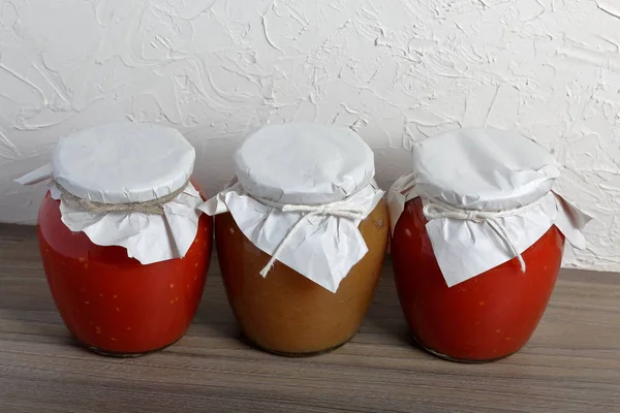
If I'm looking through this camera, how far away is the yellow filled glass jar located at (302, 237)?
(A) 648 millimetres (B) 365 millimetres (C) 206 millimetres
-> A
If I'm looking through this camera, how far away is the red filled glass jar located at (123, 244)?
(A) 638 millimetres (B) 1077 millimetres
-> A
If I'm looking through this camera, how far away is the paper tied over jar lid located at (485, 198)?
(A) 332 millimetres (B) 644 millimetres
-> B
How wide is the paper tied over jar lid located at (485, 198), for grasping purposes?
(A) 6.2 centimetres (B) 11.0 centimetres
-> B
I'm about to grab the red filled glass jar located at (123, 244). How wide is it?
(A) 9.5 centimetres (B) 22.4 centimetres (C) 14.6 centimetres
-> A
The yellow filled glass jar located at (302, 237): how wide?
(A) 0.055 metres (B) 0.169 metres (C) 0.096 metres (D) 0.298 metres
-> C
